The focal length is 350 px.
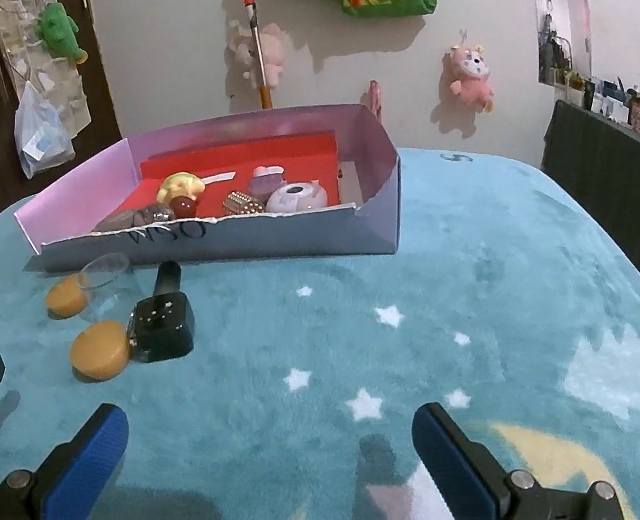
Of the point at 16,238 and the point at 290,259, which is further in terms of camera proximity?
the point at 16,238

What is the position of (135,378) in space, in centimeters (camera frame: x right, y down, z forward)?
(-9.7, 6.1, 15.5)

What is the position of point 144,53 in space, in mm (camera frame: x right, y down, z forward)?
(-652, -867, 1082)

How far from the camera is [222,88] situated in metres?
1.19

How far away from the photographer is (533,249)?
235 millimetres

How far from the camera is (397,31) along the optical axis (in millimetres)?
1034

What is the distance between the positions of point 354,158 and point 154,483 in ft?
1.26

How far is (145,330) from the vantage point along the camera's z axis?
0.519 ft

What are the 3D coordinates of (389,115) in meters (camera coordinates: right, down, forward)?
(0.276, -0.553, 1.224)

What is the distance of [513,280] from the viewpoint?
0.21m

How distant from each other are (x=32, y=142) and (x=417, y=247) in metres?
1.06

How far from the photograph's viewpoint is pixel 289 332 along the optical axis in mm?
180

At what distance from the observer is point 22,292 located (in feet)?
0.77

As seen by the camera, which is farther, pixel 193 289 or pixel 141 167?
pixel 141 167

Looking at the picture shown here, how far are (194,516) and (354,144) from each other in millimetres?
395

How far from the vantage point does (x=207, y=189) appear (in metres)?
0.36

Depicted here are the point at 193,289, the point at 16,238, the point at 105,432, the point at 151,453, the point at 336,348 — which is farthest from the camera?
the point at 16,238

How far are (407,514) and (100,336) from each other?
0.17 m

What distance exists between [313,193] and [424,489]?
0.21 metres

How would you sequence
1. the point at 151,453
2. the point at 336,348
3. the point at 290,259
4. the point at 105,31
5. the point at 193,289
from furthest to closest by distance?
the point at 105,31, the point at 290,259, the point at 193,289, the point at 336,348, the point at 151,453

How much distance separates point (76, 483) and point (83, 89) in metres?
1.44

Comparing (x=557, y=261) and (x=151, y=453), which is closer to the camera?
(x=151, y=453)

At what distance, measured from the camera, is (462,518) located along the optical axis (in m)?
0.07
